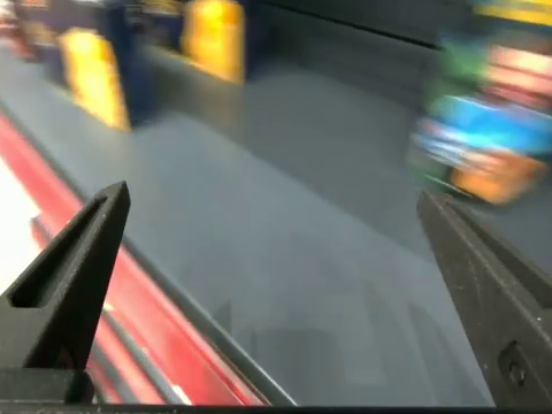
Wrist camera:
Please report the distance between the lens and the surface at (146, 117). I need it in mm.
Around 356mm.
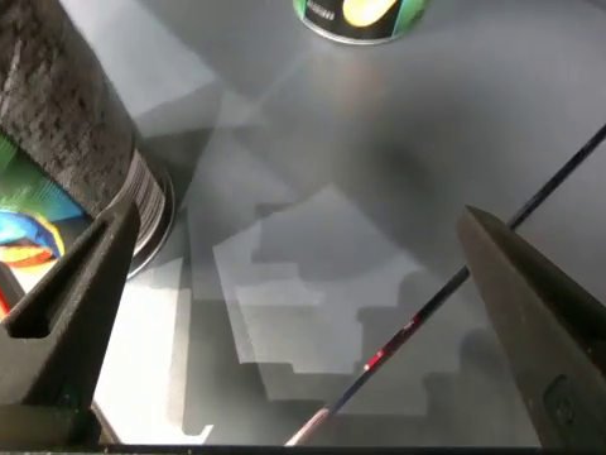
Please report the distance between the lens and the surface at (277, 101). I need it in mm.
Around 198mm.
